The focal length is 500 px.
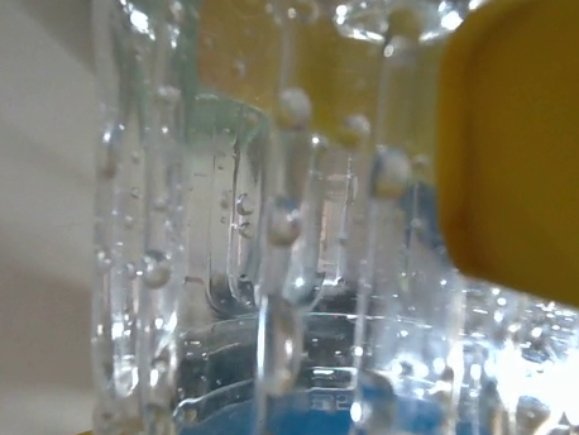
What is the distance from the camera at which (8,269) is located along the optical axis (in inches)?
13.06

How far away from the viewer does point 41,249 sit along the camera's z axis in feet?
1.169

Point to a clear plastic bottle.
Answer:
(302,325)

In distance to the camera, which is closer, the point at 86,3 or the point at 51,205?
the point at 51,205

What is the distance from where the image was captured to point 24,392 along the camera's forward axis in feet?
1.013

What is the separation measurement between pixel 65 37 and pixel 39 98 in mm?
80

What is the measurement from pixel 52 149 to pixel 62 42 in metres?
0.114

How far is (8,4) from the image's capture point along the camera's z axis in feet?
1.374

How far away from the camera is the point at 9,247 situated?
338mm

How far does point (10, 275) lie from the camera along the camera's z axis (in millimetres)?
332

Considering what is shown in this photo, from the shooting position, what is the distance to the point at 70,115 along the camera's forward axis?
42.5cm

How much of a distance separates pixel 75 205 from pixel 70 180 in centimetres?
2.1

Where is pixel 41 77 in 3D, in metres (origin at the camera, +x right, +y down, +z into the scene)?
(-0.197, -0.110, 0.417)

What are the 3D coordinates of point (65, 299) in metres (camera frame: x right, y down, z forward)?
(-0.156, 0.057, 0.356)

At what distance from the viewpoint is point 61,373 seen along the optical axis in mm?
331
